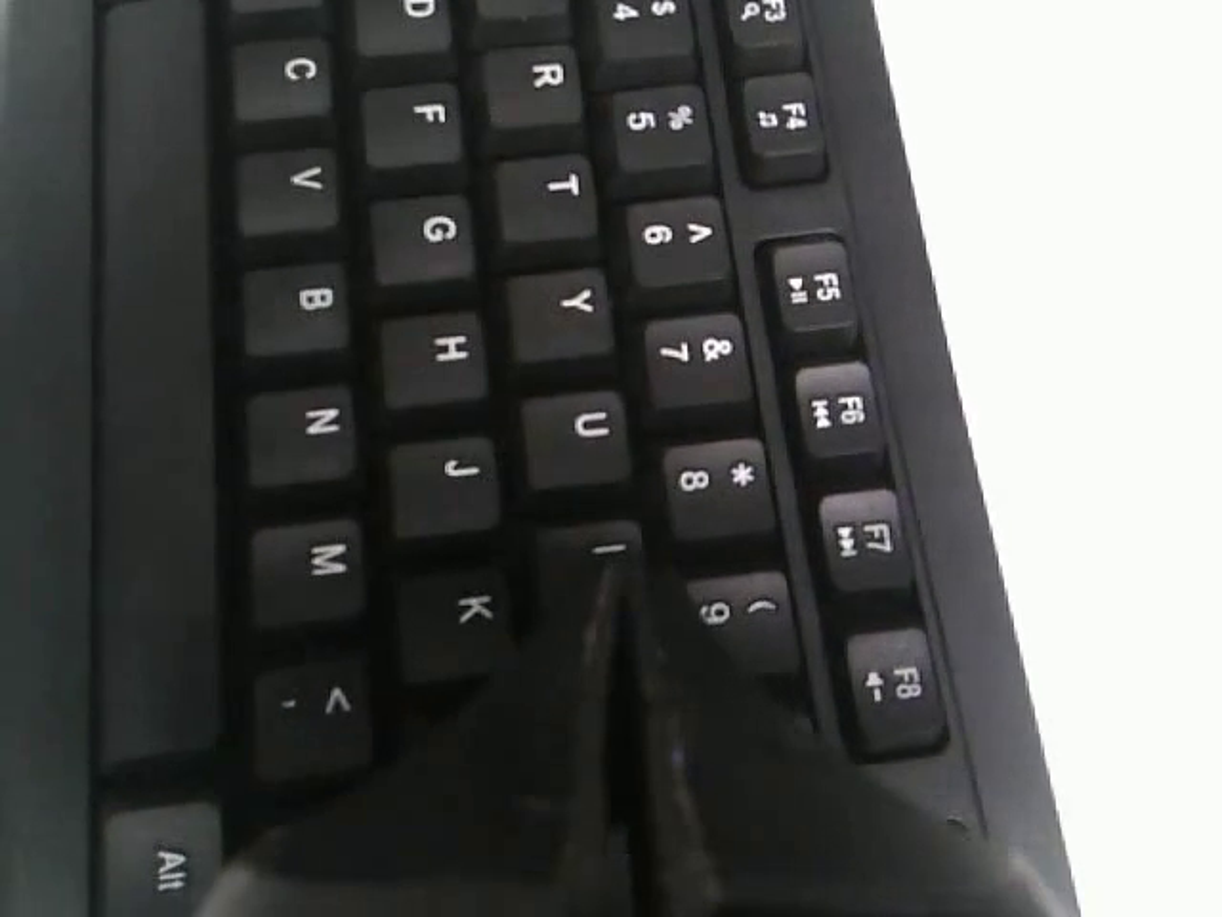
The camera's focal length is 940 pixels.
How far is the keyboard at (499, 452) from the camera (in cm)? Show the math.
Real size: about 12.2 cm
Edges: (97, 459), (966, 446)
Size in pixels = sqrt((966 - 97)^2 + (459 - 446)^2) = 869 px
Distance from the camera = focal length * real size / size in pixels = 940 * 12.2 / 869 = 13.2 cm
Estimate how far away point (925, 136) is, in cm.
16.3
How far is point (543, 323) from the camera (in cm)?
13.6
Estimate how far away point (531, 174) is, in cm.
14.2
